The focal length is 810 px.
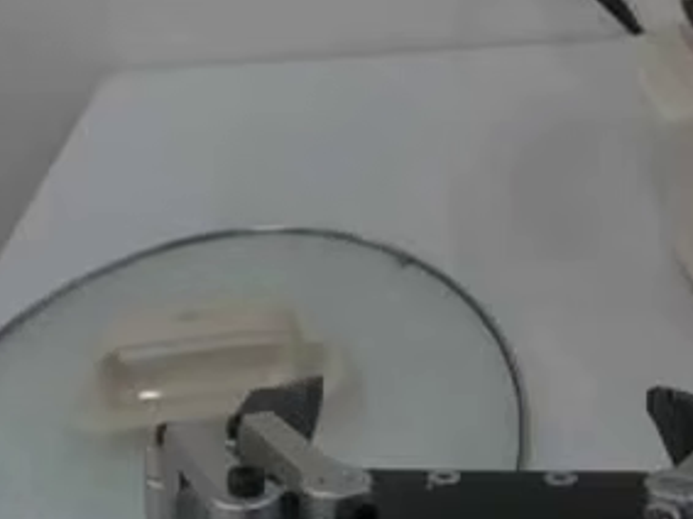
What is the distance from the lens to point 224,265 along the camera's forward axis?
1.535 ft

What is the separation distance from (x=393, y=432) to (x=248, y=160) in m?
0.260

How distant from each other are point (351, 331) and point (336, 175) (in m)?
0.153

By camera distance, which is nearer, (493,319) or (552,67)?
(493,319)

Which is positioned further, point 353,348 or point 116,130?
point 116,130

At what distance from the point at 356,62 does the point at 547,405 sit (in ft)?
1.230

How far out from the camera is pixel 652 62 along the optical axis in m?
0.366

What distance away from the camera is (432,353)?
40.4 cm

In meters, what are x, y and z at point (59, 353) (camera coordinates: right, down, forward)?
(-0.141, 0.046, 0.425)

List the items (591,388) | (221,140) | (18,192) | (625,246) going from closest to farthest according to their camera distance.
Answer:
(591,388) < (625,246) < (221,140) < (18,192)

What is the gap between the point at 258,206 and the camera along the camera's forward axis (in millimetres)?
520

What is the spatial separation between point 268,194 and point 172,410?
0.663ft

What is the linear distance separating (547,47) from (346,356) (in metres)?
0.379

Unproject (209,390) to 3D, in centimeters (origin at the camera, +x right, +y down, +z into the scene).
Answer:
(-5.8, 5.6, 36.3)

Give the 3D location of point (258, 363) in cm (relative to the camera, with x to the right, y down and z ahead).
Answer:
(-3.7, 4.5, 36.5)

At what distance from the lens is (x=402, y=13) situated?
0.642 m

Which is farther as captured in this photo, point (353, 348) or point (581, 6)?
point (581, 6)

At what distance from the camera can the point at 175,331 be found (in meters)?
0.360

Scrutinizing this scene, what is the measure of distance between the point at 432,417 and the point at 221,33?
40.1 cm

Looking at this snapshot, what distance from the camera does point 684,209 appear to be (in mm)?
408

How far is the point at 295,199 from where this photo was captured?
52.5 cm

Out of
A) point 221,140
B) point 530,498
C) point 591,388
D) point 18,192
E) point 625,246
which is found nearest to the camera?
point 530,498

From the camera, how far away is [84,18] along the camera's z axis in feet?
2.107
